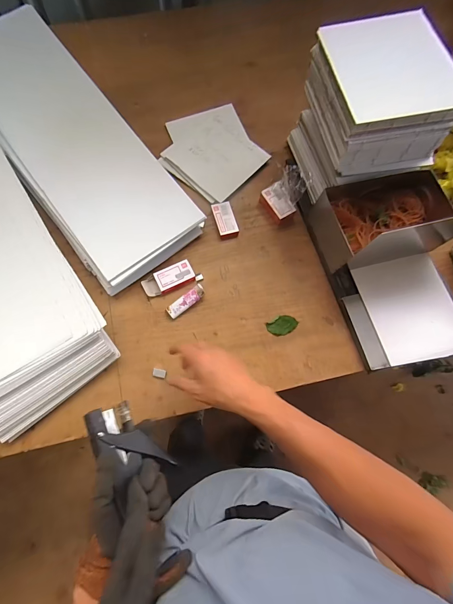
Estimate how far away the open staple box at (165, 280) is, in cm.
54.2
